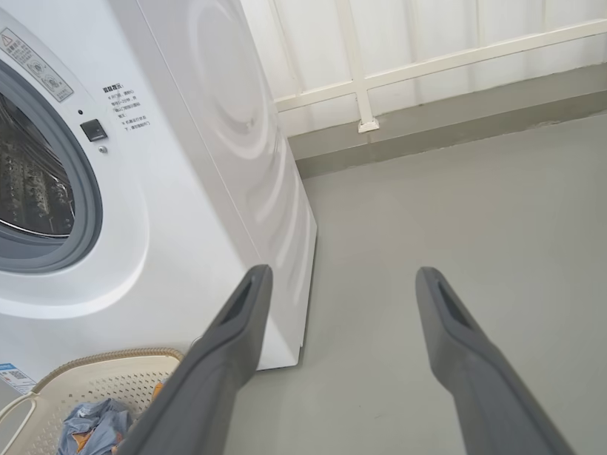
Estimate the distance from the camera to the white railing at (488, 55). Roughly is fine.
Answer:
103 centimeters
Camera-to-raised grey kerb at (525, 117) range? Roughly is fine.
Answer:
99 centimeters
How far away from the viewer does the spot at (605, 331) sit? Roughly is fine.
Answer:
49 centimeters
which one closer to camera, the spot at (408, 231) or the spot at (197, 39)?
Answer:
The spot at (197, 39)
What's the distance from my viewpoint to the spot at (545, 29)? Roughly is fine.
Answer:
96 centimeters
